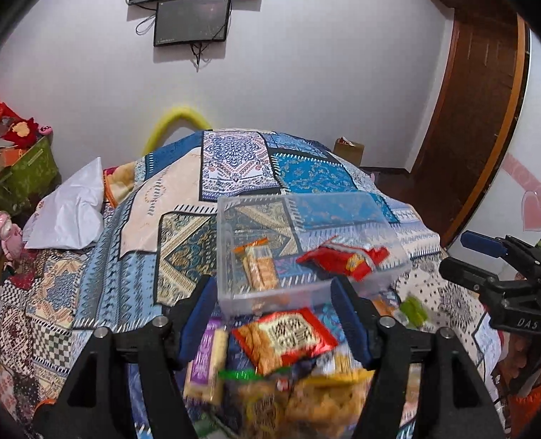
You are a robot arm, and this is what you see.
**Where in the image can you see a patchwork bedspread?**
(239, 163)

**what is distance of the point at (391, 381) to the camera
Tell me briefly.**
The depth of the point at (391, 381) is 4.2cm.

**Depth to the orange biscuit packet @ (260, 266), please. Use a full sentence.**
The photo places the orange biscuit packet @ (260, 266) at a depth of 29.1cm.

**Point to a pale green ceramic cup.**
This image doesn't seem to have a pale green ceramic cup in it.

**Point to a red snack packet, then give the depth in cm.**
(346, 259), 26.0cm

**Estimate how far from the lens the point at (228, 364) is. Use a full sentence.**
Seen from the camera, the point at (228, 364) lies at a depth of 20.8cm.

